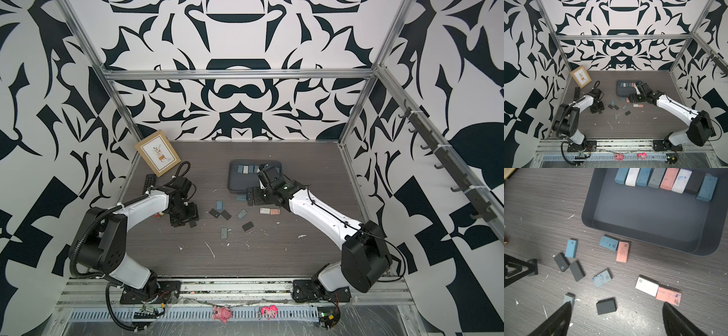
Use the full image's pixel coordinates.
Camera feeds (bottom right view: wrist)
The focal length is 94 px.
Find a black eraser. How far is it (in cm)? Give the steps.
Pixel: (605, 306)
Edge pixels: (596, 308), (616, 304)
Apparent size = √((616 - 596)² + (308 - 304)²) = 20 px
True size ≈ 4.8 cm
Distance = focal length · true size / apparent size = 94 · 4.8 / 20 = 22.6 cm
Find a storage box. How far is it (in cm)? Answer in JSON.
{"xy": [648, 216], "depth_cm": 22.1}
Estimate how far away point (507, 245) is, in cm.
31.6
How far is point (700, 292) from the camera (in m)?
0.190
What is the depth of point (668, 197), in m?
0.215
